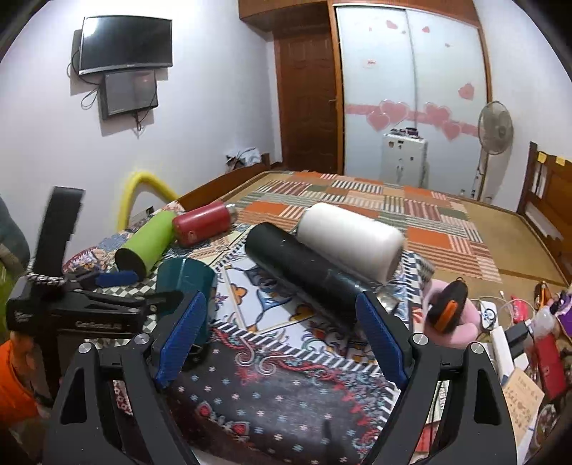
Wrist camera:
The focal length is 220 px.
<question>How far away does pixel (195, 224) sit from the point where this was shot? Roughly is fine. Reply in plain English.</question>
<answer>About 39 cm.</answer>
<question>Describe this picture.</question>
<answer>A room with a patterned mat on which several coloured cylindrical objects lie, with black gripper fingers in the foreground, a standing fan at the back and a screen on the wall.</answer>
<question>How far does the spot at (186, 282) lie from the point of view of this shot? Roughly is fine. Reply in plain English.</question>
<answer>Maybe 21 cm.</answer>
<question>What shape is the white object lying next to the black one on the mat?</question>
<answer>A cylinder with rounded edges</answer>
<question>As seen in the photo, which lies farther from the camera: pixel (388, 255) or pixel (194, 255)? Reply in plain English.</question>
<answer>Pixel (194, 255) is deeper.</answer>
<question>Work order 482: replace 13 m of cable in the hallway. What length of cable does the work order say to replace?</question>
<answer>13 m</answer>
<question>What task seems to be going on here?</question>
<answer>A gripper seems to be picking up or placing a dark green cylinder on a patterned mat.</answer>
